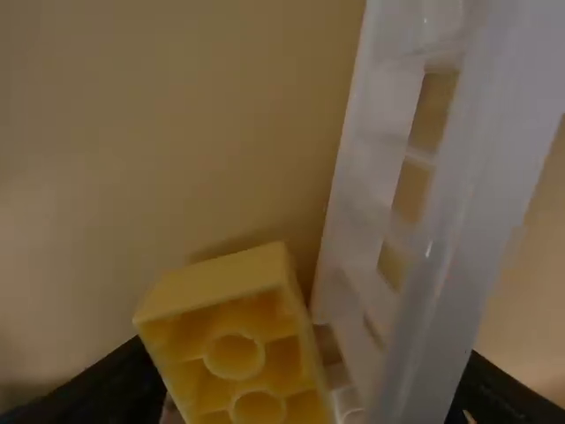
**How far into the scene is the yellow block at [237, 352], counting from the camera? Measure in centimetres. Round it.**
7 cm

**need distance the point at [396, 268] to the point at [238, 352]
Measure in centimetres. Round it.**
5 cm

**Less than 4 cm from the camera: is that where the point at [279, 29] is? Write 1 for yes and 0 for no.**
0

